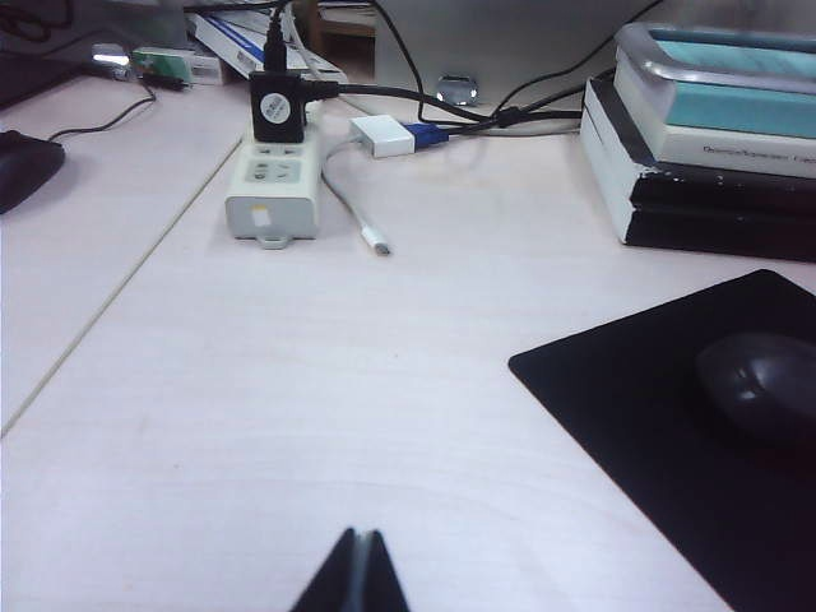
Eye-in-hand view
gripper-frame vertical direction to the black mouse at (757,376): down
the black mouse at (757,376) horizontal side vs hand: right
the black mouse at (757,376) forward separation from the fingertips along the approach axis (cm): 14.8
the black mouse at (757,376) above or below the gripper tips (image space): above
